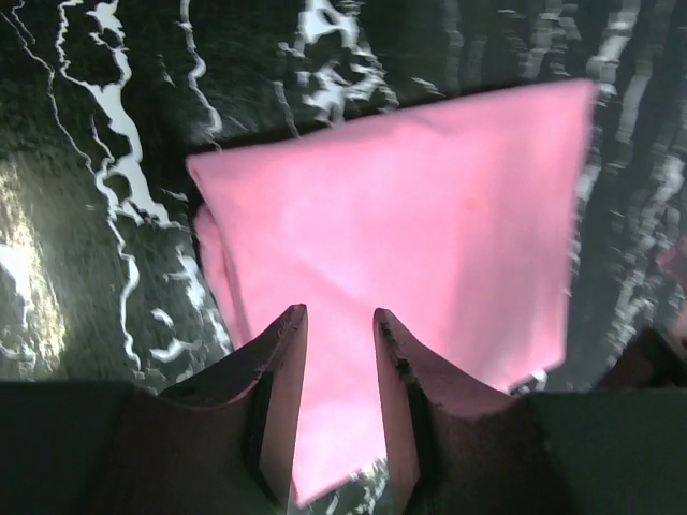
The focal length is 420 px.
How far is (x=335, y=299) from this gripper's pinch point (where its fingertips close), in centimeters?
7.7

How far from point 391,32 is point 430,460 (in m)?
0.212

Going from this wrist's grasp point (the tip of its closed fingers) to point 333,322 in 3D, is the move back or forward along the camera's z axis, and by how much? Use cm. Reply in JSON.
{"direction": "forward", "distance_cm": 7.7}

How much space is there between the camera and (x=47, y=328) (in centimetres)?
18.8

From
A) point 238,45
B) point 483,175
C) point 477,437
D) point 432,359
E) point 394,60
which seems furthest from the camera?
point 483,175

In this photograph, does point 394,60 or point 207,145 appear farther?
point 394,60

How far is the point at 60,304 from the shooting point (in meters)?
0.187

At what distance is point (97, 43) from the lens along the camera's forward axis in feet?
0.523

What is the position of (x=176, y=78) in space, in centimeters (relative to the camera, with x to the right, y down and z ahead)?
(-7.1, -7.7, 17.6)

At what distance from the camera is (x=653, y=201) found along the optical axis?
38.4cm

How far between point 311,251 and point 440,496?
161mm

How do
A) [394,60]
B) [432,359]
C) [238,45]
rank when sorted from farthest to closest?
[394,60], [238,45], [432,359]

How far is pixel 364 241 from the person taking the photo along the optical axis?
0.227m

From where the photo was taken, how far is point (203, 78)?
0.181m

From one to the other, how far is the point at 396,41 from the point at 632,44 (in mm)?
202

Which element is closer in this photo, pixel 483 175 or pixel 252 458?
pixel 252 458

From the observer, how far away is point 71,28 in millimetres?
155

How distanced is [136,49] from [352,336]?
0.169m

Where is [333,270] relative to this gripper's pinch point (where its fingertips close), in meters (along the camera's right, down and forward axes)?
(-0.004, -0.014, 0.072)

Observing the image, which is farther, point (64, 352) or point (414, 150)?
point (414, 150)

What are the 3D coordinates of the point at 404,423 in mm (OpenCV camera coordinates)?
(10, 28, 72)

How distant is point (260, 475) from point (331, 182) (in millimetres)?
160

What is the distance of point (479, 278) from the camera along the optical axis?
0.276 meters

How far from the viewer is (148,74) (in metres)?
0.171

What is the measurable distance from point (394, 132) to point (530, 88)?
0.098 m

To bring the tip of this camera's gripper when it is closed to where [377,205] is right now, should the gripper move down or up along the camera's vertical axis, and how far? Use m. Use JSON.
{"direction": "up", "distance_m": 0.049}

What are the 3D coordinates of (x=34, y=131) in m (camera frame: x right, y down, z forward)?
(-0.120, -0.050, 0.160)
